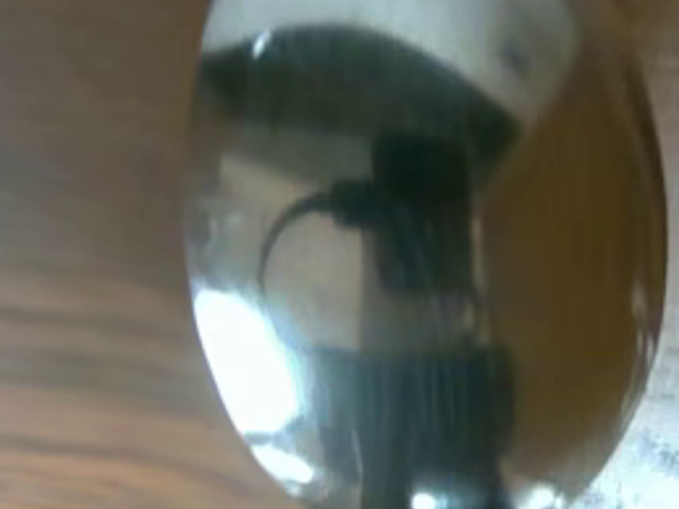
Operator: Going by depth from the camera, is the spot at column 90, row 6 the nearer one relative to the spot at column 496, row 11? Reply YES or NO.
Robot: NO.
Operator: Could you check if the spot at column 38, row 38 is closer to the camera than 22 centimeters? Reply YES or NO.
Robot: YES.
Operator: Measure how much further back the spot at column 158, row 329 is relative to the spot at column 399, row 219. I need it in centimetres.
Robot: Around 3.0 centimeters.
Operator: Depth reading at the spot at column 51, row 282 (centimetres)?
Robot: Around 10.4 centimeters.
Operator: Quick one: depth of the spot at column 153, row 169 (centimetres)?
Robot: Around 9.7 centimeters.
Operator: How long would a straight line from the spot at column 158, row 329 to the spot at column 51, row 282 be (centimetres)?
Robot: Around 1.3 centimeters.
